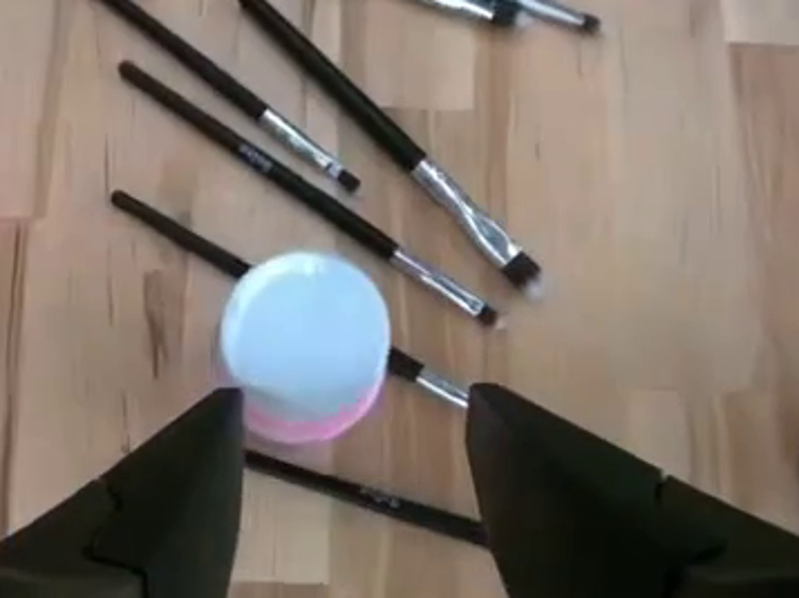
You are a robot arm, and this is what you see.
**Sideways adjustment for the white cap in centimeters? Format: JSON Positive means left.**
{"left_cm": 1.0}

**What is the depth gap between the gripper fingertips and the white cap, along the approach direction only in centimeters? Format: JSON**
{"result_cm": 3.0}

